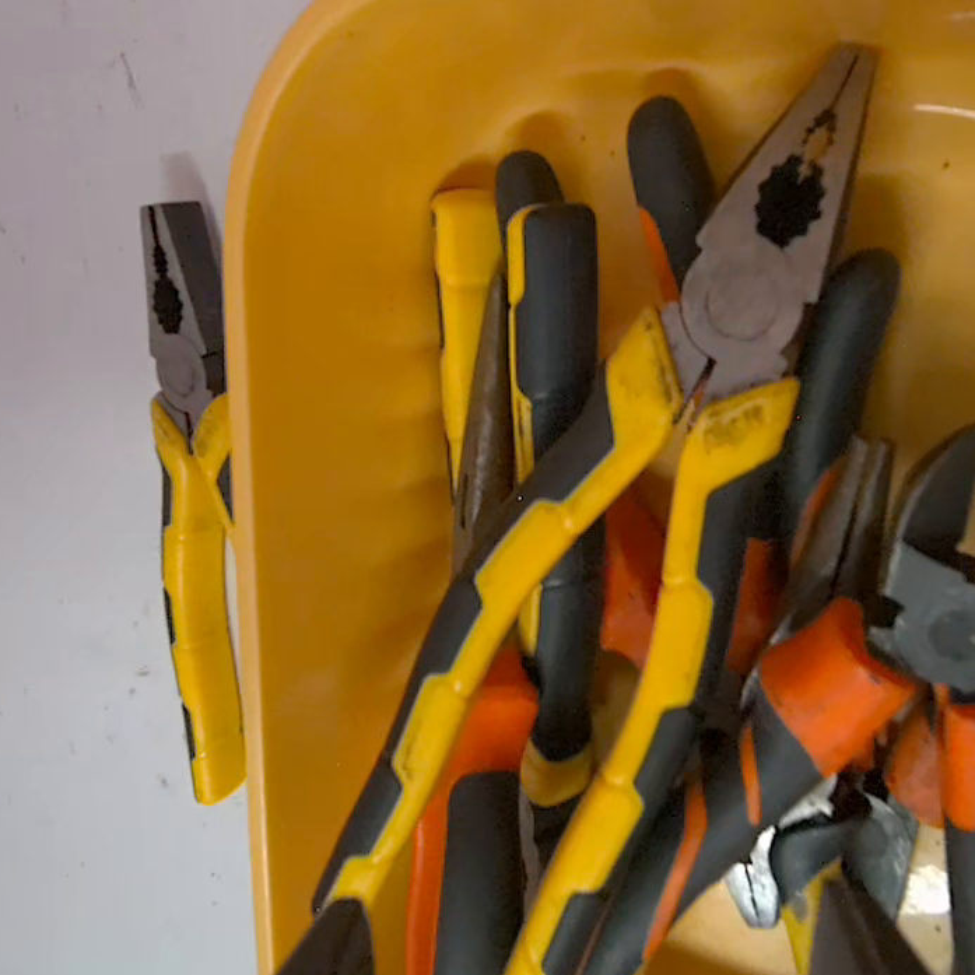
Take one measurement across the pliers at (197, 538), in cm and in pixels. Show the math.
Physical size ~ 17.1 cm
Endpoints: (175, 201), (215, 800)
Size in the image = sqrt((215 - 175)**2 + (800 - 201)**2) = 600 px
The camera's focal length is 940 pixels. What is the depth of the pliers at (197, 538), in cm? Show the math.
Distance from the camera = focal length * physical size / size in the image = 940 * 17.1 / 600 = 26.8 cm
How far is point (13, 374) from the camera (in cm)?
34.8
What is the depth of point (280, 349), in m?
0.199
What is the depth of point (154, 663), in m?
0.335
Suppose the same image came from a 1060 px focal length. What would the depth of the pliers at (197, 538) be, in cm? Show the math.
Distance from the camera = focal length * physical size / size in the image = 1060 * 17.1 / 600 = 30.2 cm
